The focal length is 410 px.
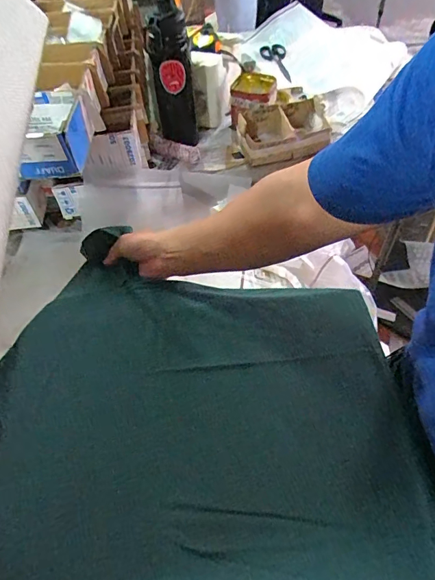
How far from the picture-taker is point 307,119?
0.92 meters

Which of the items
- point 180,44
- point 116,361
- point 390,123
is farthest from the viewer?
point 180,44

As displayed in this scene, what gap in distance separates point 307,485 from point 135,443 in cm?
19.3

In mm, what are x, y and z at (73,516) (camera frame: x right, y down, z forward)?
(-147, 231, 422)

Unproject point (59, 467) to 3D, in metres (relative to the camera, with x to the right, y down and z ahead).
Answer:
(-0.171, 0.192, 0.448)

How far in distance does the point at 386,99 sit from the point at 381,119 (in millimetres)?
14

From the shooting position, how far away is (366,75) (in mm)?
1015

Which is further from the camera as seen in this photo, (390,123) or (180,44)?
(180,44)

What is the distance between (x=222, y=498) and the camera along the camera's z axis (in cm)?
42.9

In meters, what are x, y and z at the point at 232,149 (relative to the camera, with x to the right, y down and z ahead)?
(0.033, -0.310, 0.897)

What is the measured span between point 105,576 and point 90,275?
37.5 cm

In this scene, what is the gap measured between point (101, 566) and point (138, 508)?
5.8 cm

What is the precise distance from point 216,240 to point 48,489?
0.33m

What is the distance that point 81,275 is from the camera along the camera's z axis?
61.1cm

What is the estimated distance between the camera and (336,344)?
51.4cm

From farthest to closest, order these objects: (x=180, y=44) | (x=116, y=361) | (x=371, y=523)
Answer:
1. (x=180, y=44)
2. (x=116, y=361)
3. (x=371, y=523)

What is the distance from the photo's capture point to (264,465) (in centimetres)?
45.1

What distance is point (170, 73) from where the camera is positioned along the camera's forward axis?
0.77 metres

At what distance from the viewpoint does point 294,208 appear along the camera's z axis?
420mm

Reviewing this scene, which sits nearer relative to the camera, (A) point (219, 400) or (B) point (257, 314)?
(A) point (219, 400)

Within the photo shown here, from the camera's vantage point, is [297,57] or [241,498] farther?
[297,57]

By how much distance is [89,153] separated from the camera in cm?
70.1

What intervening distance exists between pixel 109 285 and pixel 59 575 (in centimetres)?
34.3
